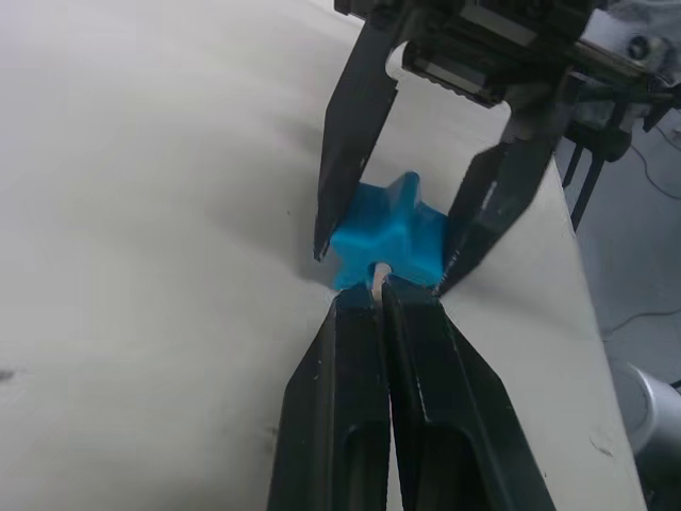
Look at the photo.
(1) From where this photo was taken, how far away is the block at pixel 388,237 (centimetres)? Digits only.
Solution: 11.5
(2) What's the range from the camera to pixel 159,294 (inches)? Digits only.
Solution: 4.4
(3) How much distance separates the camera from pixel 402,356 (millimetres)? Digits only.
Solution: 67
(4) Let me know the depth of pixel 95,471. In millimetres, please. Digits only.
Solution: 85
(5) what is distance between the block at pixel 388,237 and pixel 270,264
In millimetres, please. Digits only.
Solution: 38
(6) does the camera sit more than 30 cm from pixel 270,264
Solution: no
